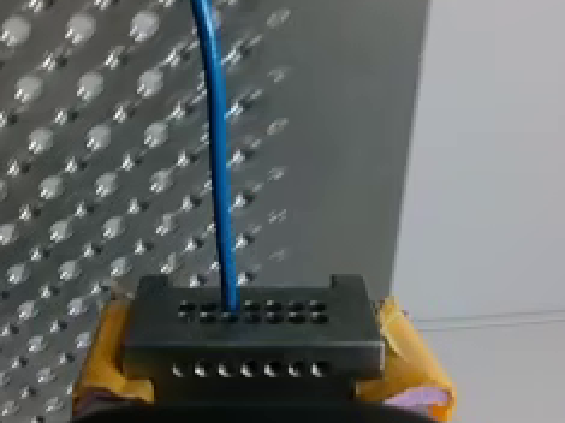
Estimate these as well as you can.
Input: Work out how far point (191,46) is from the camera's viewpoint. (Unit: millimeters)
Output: Around 236 mm.
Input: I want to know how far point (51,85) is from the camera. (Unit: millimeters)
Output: I'd estimate 237 mm.
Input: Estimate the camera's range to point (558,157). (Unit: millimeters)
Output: That's 1094 mm.
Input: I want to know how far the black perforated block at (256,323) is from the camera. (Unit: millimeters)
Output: I'd say 119 mm.
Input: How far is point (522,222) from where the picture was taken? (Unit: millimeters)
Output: Roughly 1165 mm from the viewpoint.
